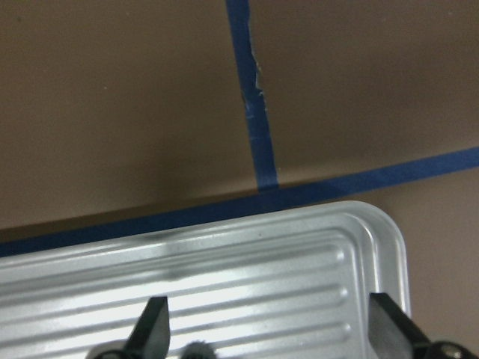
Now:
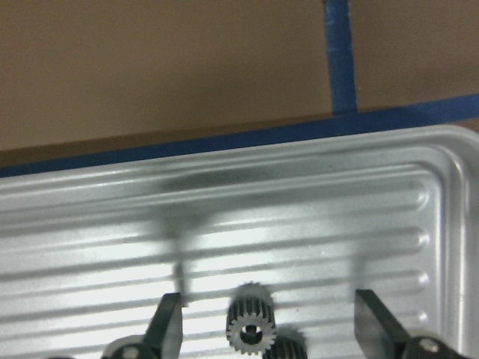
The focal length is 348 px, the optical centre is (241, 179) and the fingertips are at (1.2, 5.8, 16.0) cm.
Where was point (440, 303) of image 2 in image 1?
[364, 349]
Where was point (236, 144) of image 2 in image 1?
[182, 221]
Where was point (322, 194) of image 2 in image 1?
[254, 260]
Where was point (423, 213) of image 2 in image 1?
[342, 271]
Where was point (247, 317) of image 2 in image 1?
out of view
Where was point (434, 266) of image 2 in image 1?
[355, 317]
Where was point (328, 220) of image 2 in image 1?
[261, 281]
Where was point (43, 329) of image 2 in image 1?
out of view
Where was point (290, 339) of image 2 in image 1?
out of view
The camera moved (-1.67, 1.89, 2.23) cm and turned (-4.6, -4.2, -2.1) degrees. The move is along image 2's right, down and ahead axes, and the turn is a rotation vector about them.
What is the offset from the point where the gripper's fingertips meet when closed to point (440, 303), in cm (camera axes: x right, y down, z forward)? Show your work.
Same point in image 1: (364, 349)
Lens distortion: small
Without the rotation = (364, 349) rotated by (4.6, 4.2, 2.1) degrees = (383, 325)
Shift in x = 383 − 440 = -57 px
Pixels from centre = 383 − 241 = 142 px
Depth = (focal length × move right − pixels from centre × move ahead) ÷ shift = (348 × (-1.67) − 142 × 2.23) ÷ (-57) = (-581.16 − 316.66) ÷ (-57) = -897.82 ÷ (-57) = 15.8 cm
Right of the camera = (x − centre x) × depth ÷ focal length = (440 − 241) × 15.8 ÷ 348 = 9.0 cm
Down from the camera = (y − centre y) × depth ÷ focal length = (303 − 179) × 15.8 ÷ 348 = 5.6 cm
From the fingertips = (right, down, depth) − fingertips = (9.0, 5.6, 15.8) − (1.2, 5.8, 16.0) = (7.8, -0.2, -0.2) cm
Is that point where the fingertips would close? no
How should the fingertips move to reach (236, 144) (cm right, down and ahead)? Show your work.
Same point in image 1: (182, 221)
Lens distortion: small
Without the rotation = (182, 221) rotated by (4.6, 4.2, 2.1) degrees = (207, 191)
Shift in y = 191 − 144 = 47 px
Pixels from centre = 191 − 179 = 12 px
Depth = (focal length × move down − pixels from centre × move ahead) ÷ shift = (348 × 1.89 − 12 × 2.23) ÷ 47 = (657.72 − 26.76) ÷ 47 = 630.96 ÷ 47 = 13.4 cm
Right of the camera = (x − centre x) × depth ÷ focal length = (236 − 241) × 13.4 ÷ 348 = -0.2 cm
Down from the camera = (y − centre y) × depth ÷ focal length = (144 − 179) × 13.4 ÷ 348 = -1.3 cm
From the fingertips = (right, down, depth) − fingertips = (-0.2, -1.3, 13.4) − (1.2, 5.8, 16.0) = (-1.4, -7.1, -2.6) cm
Is that point where the fingertips would close? no
